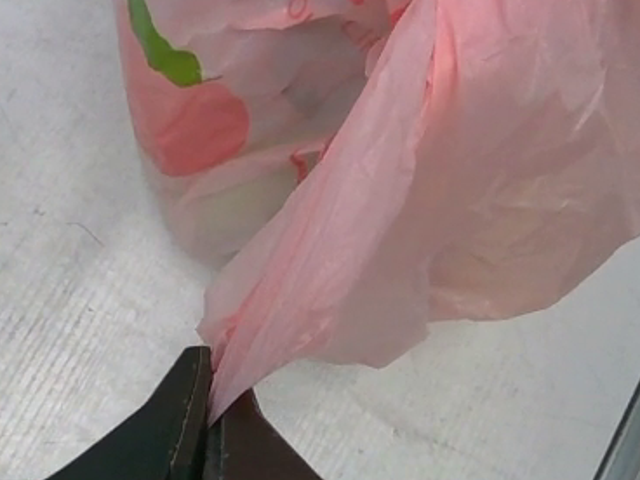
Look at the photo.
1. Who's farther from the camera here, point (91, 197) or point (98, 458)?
Point (91, 197)
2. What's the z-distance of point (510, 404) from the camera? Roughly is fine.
About 36 centimetres
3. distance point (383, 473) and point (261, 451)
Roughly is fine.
About 27 centimetres
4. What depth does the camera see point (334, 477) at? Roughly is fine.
About 33 centimetres
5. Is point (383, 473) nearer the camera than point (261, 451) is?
No
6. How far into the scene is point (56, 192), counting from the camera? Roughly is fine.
About 32 centimetres
